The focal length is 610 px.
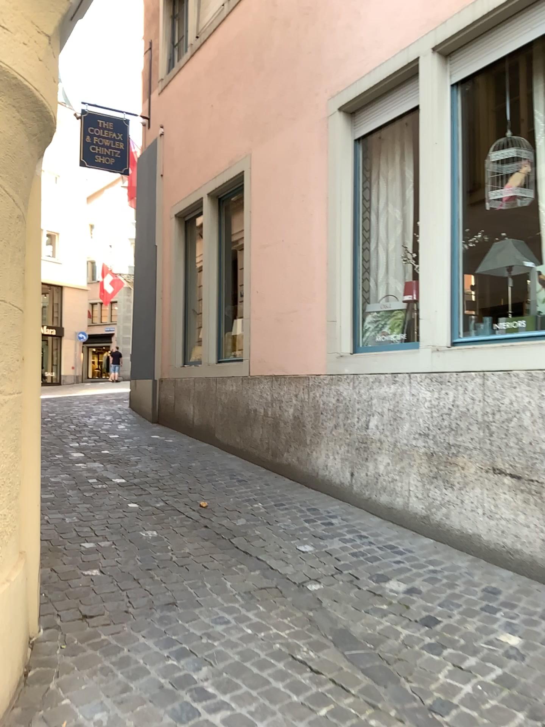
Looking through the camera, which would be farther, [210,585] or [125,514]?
[125,514]

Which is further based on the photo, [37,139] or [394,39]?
[394,39]

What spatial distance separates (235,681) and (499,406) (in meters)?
2.14

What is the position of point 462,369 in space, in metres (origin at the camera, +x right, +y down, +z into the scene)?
(1.18, 0.05, 3.80)

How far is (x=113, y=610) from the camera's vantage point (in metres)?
2.69

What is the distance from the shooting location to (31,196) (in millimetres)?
2150

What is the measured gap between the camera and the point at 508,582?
10.5 feet

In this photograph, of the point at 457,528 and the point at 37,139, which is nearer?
the point at 37,139

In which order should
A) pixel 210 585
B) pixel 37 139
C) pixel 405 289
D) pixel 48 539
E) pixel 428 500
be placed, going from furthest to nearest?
1. pixel 405 289
2. pixel 428 500
3. pixel 48 539
4. pixel 210 585
5. pixel 37 139

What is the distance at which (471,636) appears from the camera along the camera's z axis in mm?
2621

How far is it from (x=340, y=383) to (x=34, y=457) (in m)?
2.73

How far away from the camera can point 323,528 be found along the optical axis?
405 cm

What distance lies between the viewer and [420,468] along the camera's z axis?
4.02m

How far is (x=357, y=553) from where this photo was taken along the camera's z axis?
3611mm

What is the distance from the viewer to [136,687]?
2.13 m

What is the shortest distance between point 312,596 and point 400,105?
338 centimetres

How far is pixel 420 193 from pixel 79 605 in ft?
10.7

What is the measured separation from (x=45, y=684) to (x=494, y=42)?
4221mm

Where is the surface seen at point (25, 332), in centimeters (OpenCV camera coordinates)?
(-98, -11, 239)

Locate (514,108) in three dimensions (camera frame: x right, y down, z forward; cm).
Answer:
(155, -164, 392)

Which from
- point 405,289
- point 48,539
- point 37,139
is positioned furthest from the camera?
point 405,289

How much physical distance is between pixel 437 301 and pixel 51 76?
2791 millimetres

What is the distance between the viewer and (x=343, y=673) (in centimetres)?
231
